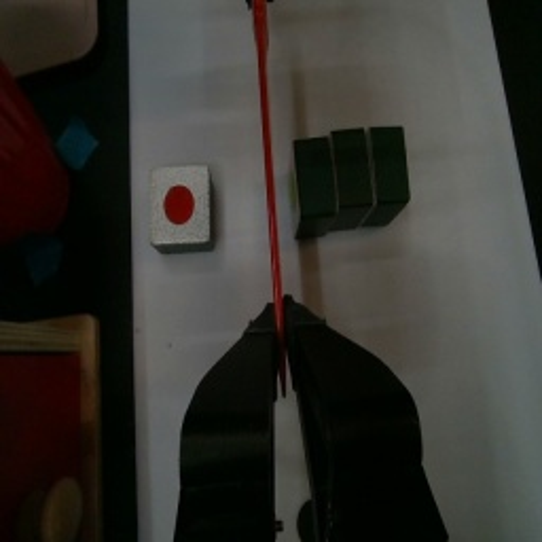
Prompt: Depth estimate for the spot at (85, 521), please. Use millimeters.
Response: 196

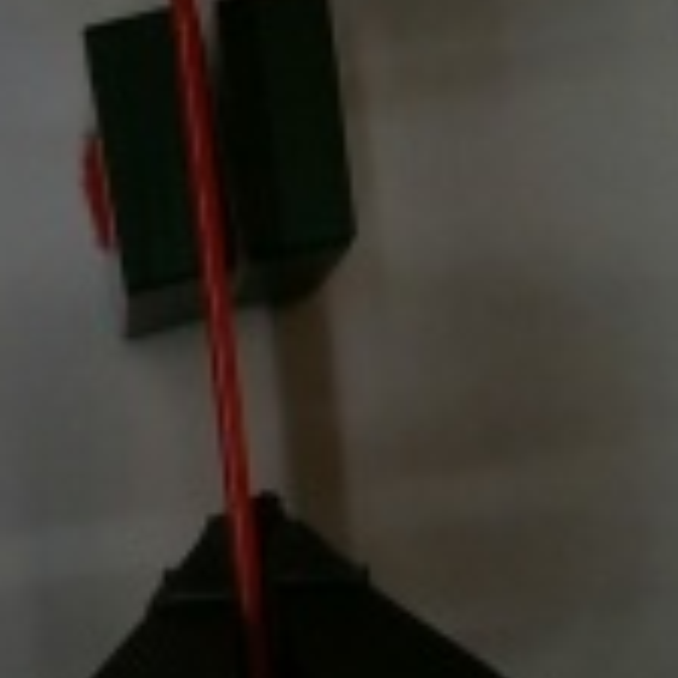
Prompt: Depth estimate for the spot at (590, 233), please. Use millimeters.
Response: 212

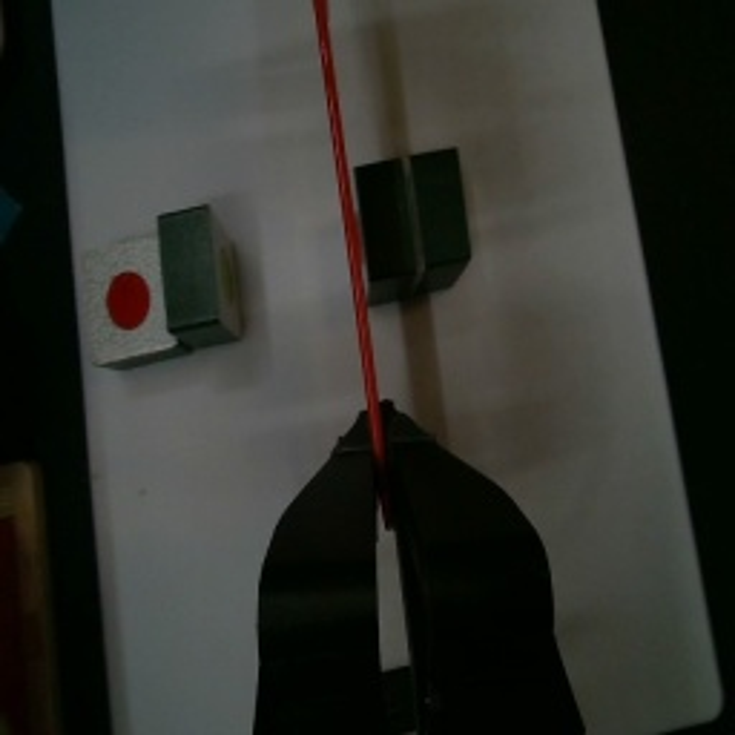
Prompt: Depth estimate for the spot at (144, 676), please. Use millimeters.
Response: 208

